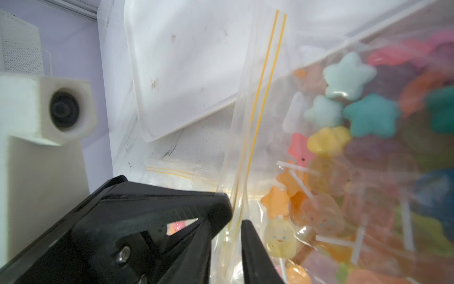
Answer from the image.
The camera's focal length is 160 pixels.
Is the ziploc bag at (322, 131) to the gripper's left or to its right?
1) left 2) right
2) right
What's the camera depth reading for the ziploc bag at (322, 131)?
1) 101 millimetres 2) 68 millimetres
1) 101 millimetres
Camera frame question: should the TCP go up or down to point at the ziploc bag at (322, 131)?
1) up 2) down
1) up
